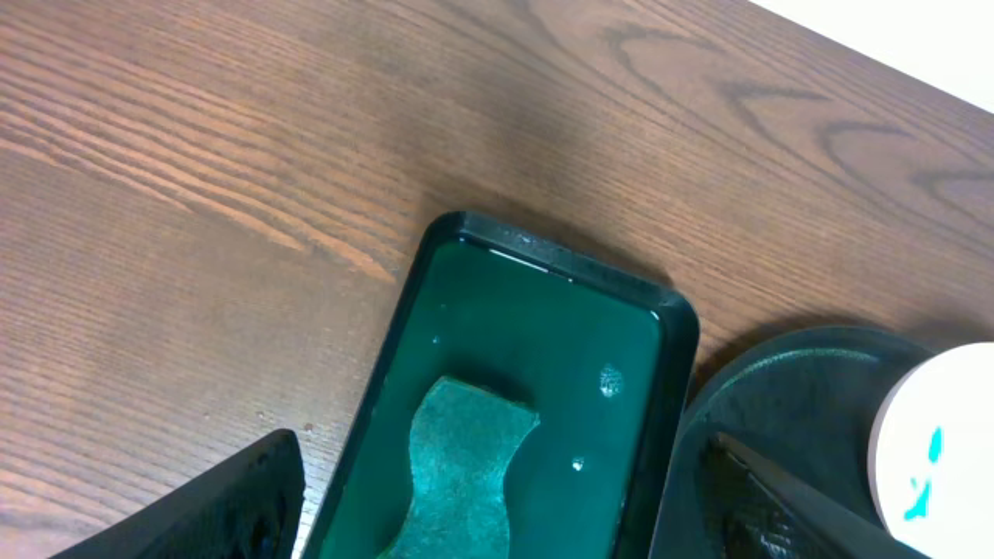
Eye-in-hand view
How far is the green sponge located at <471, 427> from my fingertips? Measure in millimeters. 207
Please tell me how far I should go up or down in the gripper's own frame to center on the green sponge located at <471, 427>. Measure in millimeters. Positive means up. -135
